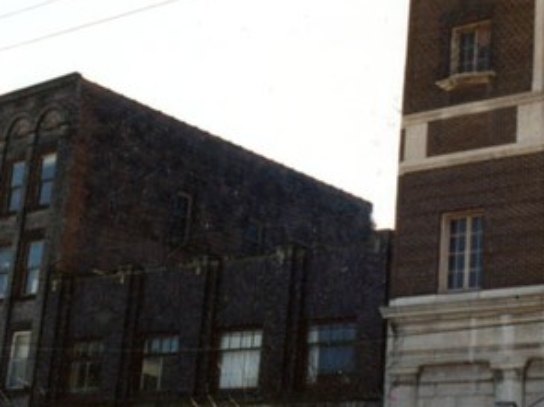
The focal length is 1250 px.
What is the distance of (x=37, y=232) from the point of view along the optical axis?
4740cm

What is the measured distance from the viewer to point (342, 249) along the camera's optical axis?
36130 mm

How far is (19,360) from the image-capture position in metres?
46.0

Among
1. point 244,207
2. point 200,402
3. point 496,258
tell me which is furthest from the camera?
point 244,207

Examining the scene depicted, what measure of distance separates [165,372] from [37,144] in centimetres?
1249

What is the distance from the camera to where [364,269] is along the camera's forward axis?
35370 millimetres

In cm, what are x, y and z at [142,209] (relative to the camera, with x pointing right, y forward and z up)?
(-490, 4896, -21)

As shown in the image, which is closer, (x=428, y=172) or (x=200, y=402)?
(x=428, y=172)

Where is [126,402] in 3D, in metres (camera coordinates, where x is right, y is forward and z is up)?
(-4.56, 40.57, -6.31)

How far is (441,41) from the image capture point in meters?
32.5

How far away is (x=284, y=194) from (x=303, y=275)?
58.5ft

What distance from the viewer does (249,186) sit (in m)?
53.2

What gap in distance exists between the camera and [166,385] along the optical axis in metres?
40.1

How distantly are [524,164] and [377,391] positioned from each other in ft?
25.3

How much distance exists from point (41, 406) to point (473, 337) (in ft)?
63.9

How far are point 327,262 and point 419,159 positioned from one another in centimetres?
587

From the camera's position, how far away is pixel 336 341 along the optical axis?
3557 cm

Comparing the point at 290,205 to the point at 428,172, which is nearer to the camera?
the point at 428,172

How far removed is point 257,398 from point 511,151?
1162 centimetres

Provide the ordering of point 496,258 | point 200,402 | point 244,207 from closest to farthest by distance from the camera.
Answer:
point 496,258 → point 200,402 → point 244,207

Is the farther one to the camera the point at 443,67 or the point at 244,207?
the point at 244,207

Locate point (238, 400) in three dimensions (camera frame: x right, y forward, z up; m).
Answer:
(-0.95, 37.45, -5.84)

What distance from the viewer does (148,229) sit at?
161 ft
